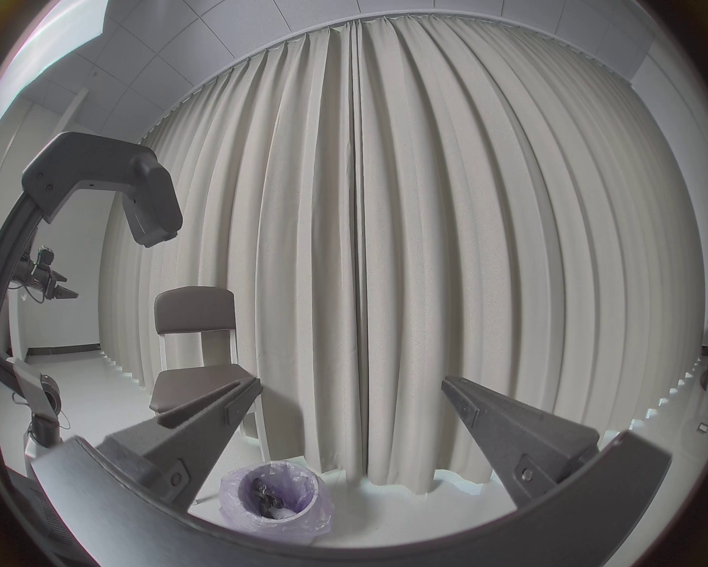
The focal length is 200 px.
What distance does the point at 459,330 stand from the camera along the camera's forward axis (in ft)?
1.896

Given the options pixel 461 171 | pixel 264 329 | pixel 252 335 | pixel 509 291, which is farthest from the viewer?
pixel 252 335

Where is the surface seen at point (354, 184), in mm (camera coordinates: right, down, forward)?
(3, -342, 647)

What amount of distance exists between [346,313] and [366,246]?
222mm

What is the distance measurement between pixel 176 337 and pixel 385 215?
1.212 m

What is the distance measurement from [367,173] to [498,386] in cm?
82.1

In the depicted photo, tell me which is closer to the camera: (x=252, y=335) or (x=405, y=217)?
(x=405, y=217)

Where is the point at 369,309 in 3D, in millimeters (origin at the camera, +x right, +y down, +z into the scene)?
(49, 80, 626)

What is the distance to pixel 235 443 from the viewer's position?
2.413 feet

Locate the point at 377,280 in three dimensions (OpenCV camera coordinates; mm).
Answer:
(72, -10, 615)

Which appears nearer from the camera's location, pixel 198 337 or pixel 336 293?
pixel 336 293

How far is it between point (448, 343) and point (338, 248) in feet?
1.524

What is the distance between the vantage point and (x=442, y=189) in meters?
0.596

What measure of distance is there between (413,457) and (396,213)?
0.824m

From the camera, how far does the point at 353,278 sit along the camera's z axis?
61.3 centimetres

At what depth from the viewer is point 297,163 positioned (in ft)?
2.550

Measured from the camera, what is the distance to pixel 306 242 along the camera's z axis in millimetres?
700

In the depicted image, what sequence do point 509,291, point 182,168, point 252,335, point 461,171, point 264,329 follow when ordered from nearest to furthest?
1. point 509,291
2. point 461,171
3. point 264,329
4. point 252,335
5. point 182,168

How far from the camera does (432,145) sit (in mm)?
596

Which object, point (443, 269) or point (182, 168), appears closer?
point (443, 269)

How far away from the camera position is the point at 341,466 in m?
0.661

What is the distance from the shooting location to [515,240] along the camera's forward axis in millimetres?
508

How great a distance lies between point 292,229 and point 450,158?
25.93 inches
